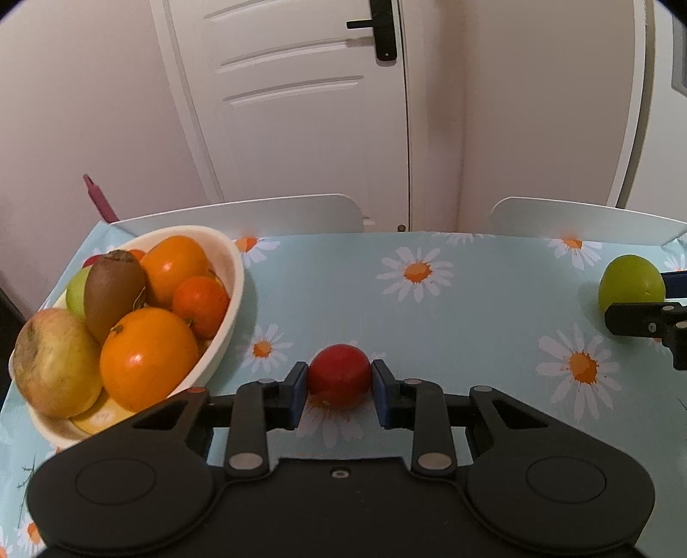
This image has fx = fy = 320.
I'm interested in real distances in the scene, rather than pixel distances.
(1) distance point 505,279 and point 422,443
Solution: 179mm
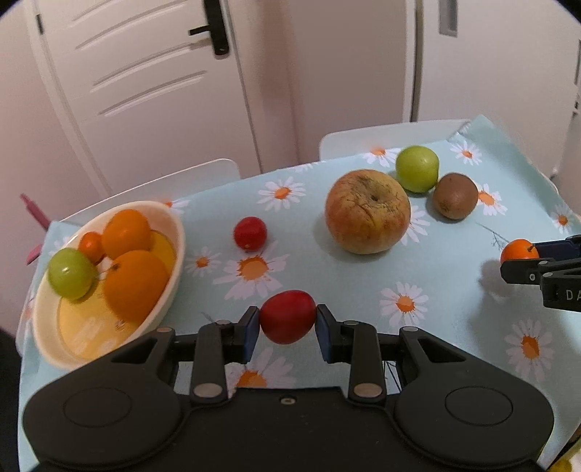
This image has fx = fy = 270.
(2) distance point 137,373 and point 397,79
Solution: 495mm
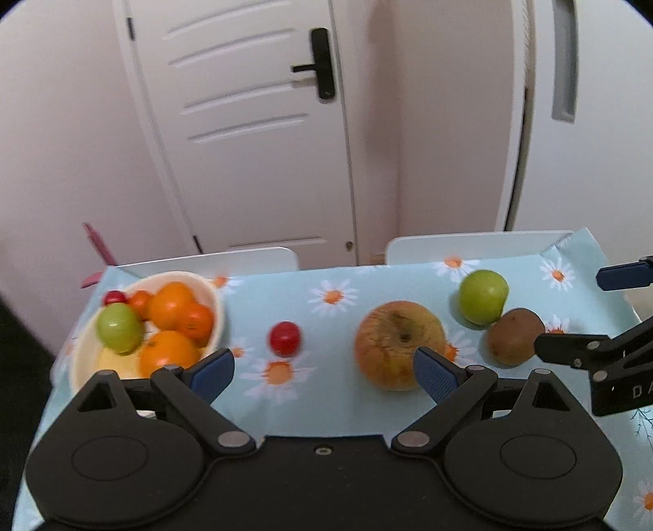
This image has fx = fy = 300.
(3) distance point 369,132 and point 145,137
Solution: 936mm
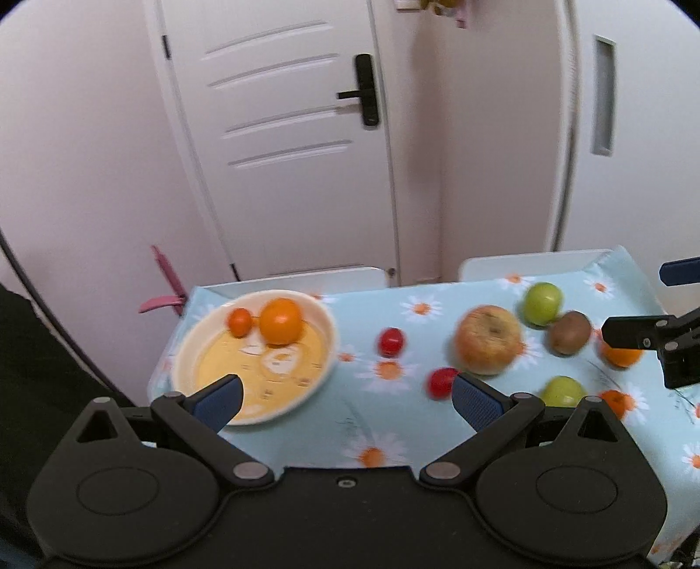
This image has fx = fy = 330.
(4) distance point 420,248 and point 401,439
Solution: 1236mm
